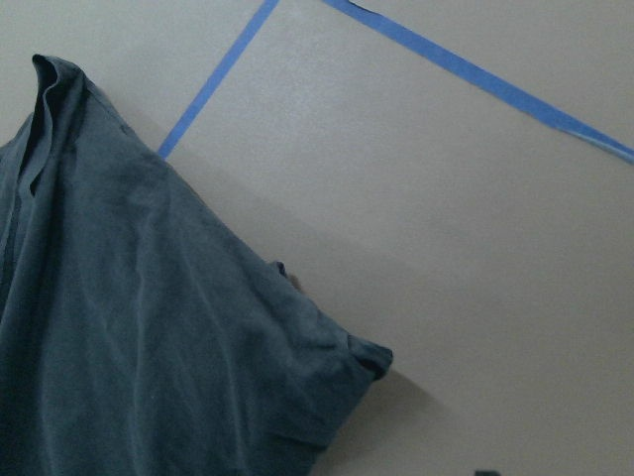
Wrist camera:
What's the depth of the point at (74,252) in this frame, in millimetres?
=> 302 mm
Please report the distance between the lens and the point at (502,259). [millimetres]
=> 226 mm
How far does the camera sit from the point at (255,234), in millimetres?
=> 275 mm
I need to know: is the point at (231,191) nearer the camera than the point at (246,307) is? (yes/no)
=> No
How far apart are the point at (74,252) and the point at (231,191) in real space, point to point, in millimetres?
=> 114 mm
From this vantage point, how far off is the point at (596,112), in millimetres?
=> 224 mm
How far is the point at (231,448) from me, looking through this camera, in millimetres?
=> 238 mm
